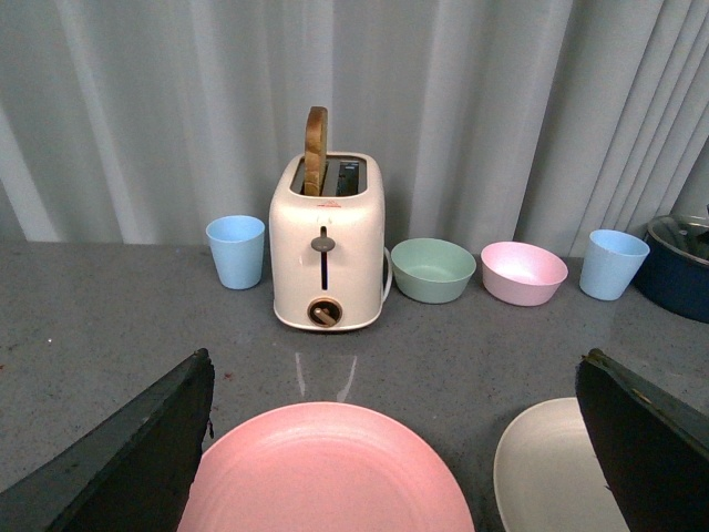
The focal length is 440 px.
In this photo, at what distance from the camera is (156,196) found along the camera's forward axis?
70.1 centimetres

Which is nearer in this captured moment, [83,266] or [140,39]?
[140,39]

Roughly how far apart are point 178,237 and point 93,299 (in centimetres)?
18.9

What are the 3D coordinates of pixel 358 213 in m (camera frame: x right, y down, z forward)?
(0.005, -0.062, 0.462)

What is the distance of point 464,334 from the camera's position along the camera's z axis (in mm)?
556

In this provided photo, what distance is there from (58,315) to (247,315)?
242 mm

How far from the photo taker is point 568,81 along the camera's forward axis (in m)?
0.600

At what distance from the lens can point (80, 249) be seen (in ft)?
2.350

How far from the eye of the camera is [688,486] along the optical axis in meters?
0.071

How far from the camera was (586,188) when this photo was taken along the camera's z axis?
658 millimetres

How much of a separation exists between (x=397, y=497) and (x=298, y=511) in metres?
0.081

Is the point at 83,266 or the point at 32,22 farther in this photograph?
the point at 83,266

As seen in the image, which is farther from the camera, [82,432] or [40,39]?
[40,39]

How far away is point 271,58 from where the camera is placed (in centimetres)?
60.6

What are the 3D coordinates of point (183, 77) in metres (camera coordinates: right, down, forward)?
(-0.228, -0.261, 0.587)

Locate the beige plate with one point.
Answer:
[554, 467]

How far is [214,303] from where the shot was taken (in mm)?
595

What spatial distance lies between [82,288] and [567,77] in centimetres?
73.3

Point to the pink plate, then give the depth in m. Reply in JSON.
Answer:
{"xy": [327, 471], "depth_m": 0.386}
